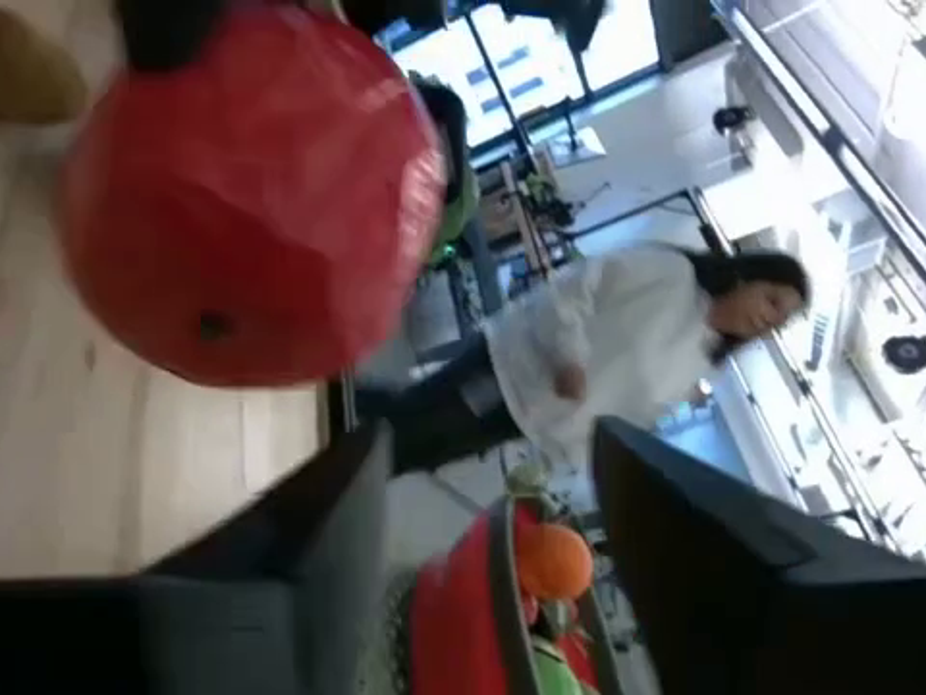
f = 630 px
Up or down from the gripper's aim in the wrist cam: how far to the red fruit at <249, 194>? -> Up by 42 mm.
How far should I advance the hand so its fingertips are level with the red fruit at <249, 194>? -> 14 mm.
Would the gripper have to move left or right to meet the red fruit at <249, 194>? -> Left.
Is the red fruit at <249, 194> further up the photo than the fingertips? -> Yes.
